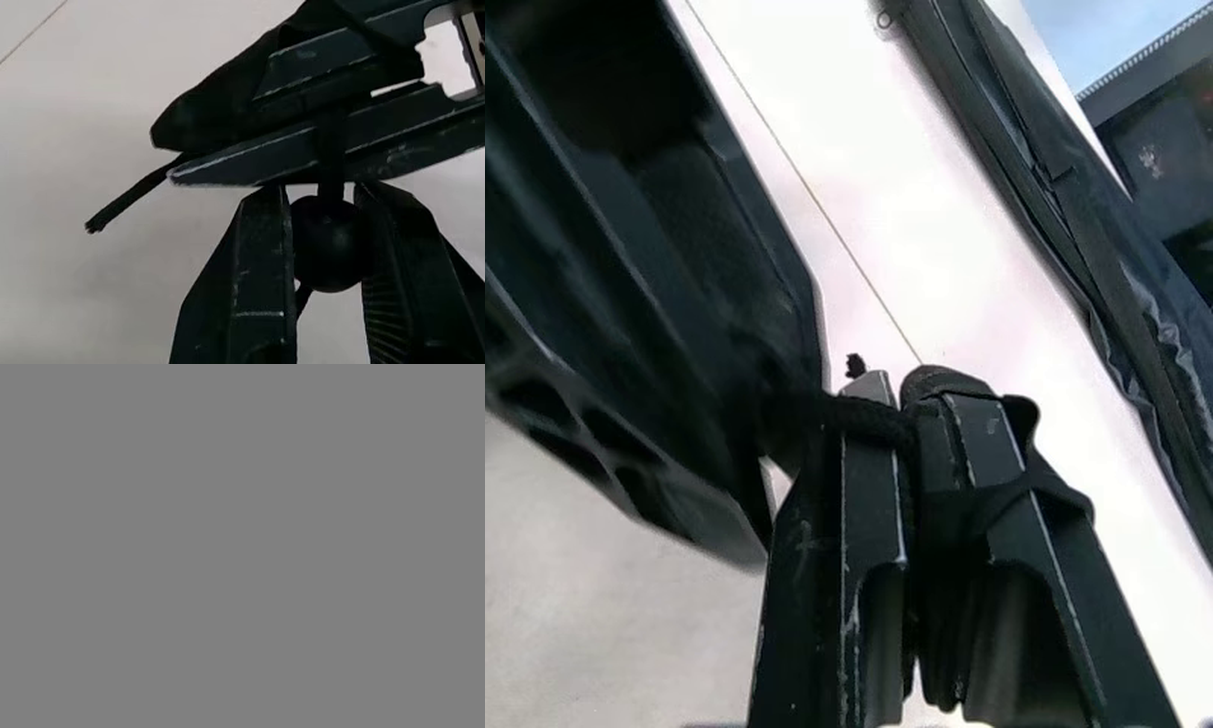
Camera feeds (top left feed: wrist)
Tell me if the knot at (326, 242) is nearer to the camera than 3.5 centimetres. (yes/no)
no
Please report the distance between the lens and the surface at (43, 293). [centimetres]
approx. 19.9 centimetres
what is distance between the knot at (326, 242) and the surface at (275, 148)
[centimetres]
approx. 1.8 centimetres
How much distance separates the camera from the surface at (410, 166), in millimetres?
approx. 86 millimetres
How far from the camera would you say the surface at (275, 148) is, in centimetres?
approx. 8.6 centimetres
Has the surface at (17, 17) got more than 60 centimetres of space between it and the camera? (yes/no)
no
